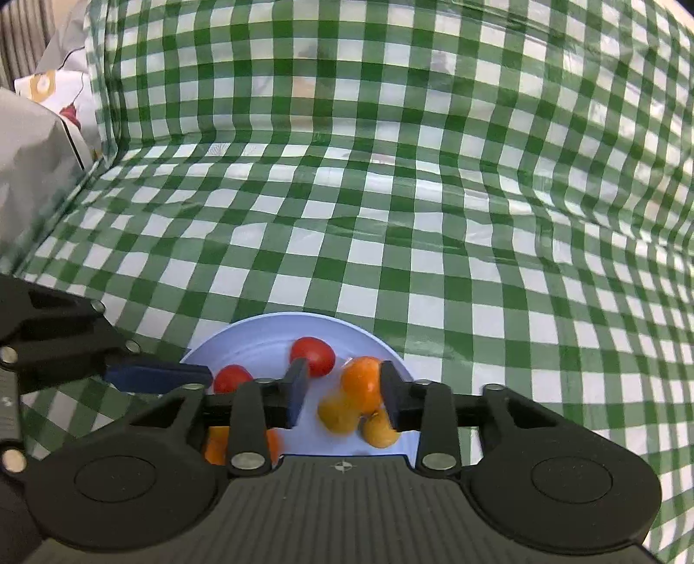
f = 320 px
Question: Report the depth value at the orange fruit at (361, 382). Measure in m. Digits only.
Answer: 0.213

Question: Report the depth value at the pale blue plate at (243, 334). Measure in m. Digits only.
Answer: 0.245

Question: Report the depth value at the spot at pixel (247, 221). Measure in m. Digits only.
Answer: 0.345

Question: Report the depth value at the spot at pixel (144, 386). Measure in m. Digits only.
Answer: 0.123

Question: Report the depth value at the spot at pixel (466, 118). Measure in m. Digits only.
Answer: 0.382

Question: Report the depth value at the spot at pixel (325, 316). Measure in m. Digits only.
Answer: 0.251

